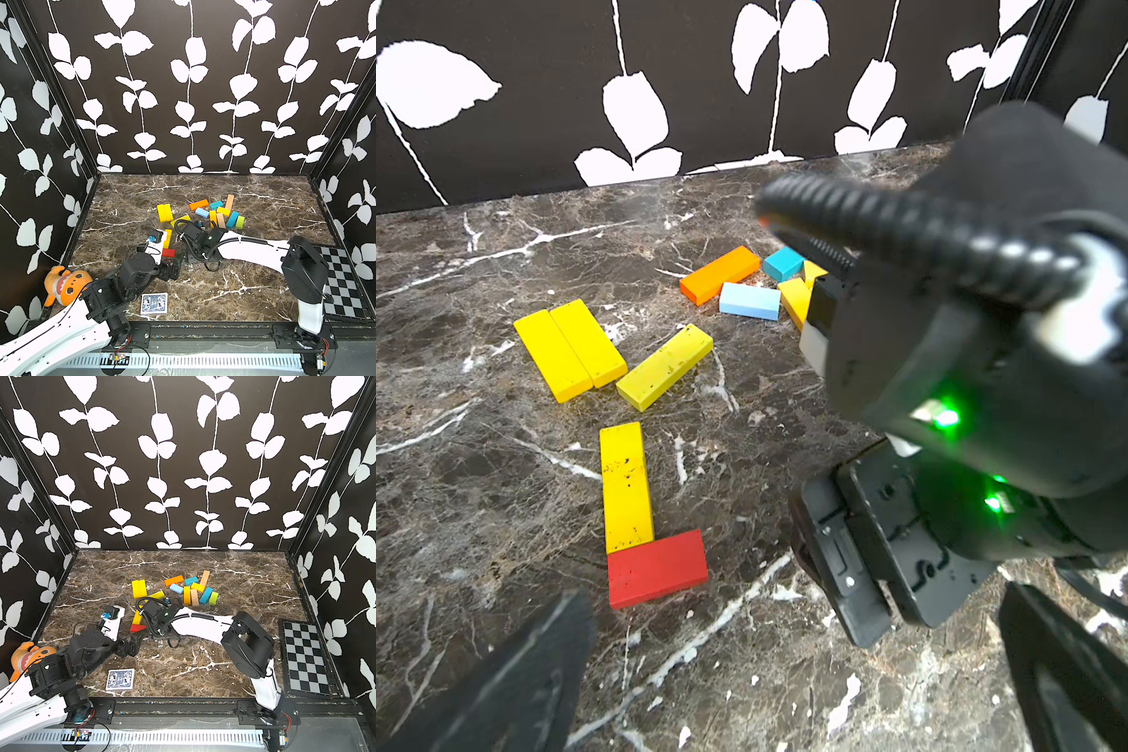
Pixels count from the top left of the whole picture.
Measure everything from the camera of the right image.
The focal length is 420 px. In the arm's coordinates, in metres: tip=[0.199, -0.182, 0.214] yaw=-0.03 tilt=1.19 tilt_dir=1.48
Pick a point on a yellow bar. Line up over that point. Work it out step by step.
Yellow bar: at (627, 485)
Spot straight below the gripper: (747, 696)
Gap right in the image ≈ -0.092 m
Gap up in the image ≈ 0.111 m
Image right, in the arm's axes = (cos(yaw), sin(yaw)) = (cos(-0.03), sin(-0.03)) = (1.000, -0.030)
Image up, in the arm's axes = (-sin(yaw), cos(yaw)) = (0.030, 1.000)
Move = gap right * image right + gap up * image up = -0.092 * (1.000, -0.030) + 0.111 * (0.030, 1.000) = (-0.089, 0.114) m
New position = tip + move = (0.199, -0.182) + (-0.089, 0.114) = (0.110, -0.068) m
Length of the move = sqrt((-0.089)^2 + 0.114^2) = 0.145 m
Lined up before moving (within 0.02 m)? 0.145 >= 0.02, so no
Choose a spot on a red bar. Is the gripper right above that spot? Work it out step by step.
Red bar: at (658, 568)
Spot straight below the gripper: (747, 696)
Gap right in the image ≈ -0.062 m
Gap up in the image ≈ 0.061 m
Image right, in the arm's axes = (cos(yaw), sin(yaw)) = (cos(-0.03), sin(-0.03)) = (1.000, -0.030)
Image up, in the arm's axes = (-sin(yaw), cos(yaw)) = (0.030, 1.000)
Move = gap right * image right + gap up * image up = -0.062 * (1.000, -0.030) + 0.061 * (0.030, 1.000) = (-0.060, 0.063) m
New position = tip + move = (0.199, -0.182) + (-0.060, 0.063) = (0.139, -0.119) m
Length of the move = sqrt((-0.060)^2 + 0.063^2) = 0.087 m
Lined up (within 0.02 m)? 0.087 >= 0.02, so no
